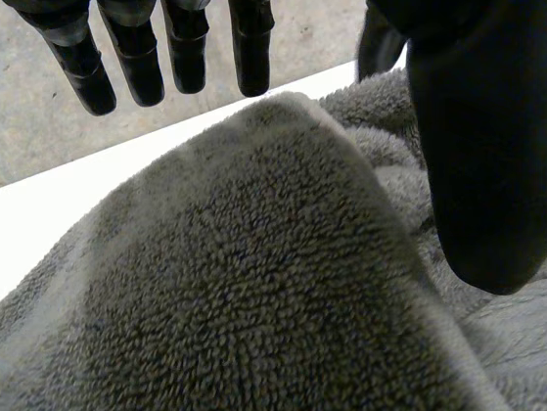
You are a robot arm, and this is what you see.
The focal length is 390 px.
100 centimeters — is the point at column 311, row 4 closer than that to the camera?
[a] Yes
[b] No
[a] Yes
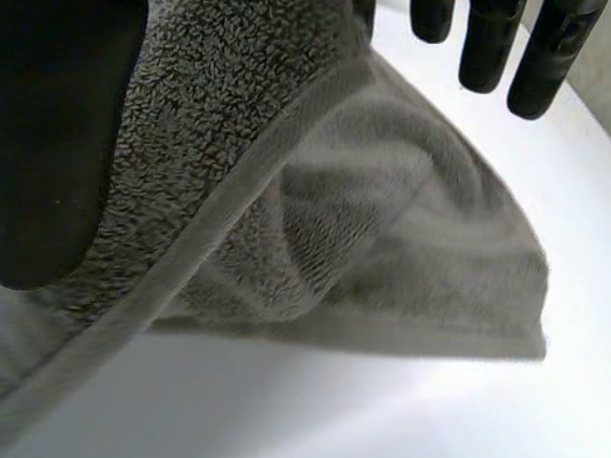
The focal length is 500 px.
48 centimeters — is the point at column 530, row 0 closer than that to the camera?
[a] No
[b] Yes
[a] No
